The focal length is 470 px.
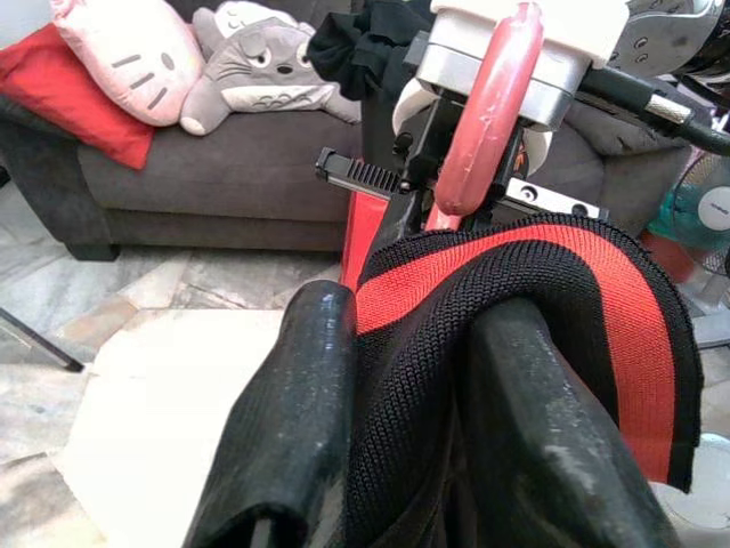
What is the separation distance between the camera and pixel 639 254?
0.295ft

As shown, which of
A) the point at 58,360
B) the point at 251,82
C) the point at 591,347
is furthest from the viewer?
the point at 251,82

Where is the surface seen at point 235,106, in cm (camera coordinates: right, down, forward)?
(-36.0, -45.1, 124.0)

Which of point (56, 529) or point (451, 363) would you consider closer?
point (451, 363)

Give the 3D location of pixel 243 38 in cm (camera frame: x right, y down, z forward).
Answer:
(-32.7, -61.4, 119.4)

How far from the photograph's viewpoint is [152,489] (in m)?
0.90

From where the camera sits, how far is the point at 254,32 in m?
1.20

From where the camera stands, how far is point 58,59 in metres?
1.03

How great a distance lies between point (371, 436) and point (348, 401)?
0.050 ft

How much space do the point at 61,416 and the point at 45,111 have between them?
682 millimetres

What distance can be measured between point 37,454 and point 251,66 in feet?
3.35

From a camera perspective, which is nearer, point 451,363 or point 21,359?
point 451,363

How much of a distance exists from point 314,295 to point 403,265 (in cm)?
3.1

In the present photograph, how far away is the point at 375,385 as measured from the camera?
0.256 ft

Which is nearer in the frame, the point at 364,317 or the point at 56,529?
the point at 364,317

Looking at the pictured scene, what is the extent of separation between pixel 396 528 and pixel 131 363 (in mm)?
1183

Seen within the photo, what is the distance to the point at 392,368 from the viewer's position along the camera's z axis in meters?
0.08

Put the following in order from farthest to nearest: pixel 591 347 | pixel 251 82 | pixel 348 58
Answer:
pixel 251 82, pixel 348 58, pixel 591 347

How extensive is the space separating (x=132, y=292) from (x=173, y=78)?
1.923ft

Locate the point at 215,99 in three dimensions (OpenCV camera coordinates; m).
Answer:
(-0.401, -0.453, 1.195)

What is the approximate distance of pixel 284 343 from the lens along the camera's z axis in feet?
0.23

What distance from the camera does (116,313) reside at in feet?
4.00

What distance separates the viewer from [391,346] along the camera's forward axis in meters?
0.08
